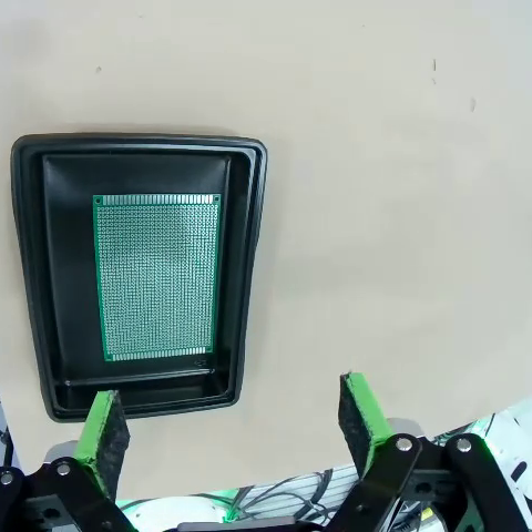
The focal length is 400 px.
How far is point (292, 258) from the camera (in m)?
0.288
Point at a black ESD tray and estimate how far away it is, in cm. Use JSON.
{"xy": [30, 277], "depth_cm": 20.3}
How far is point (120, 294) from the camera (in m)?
0.255
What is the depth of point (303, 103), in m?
0.243
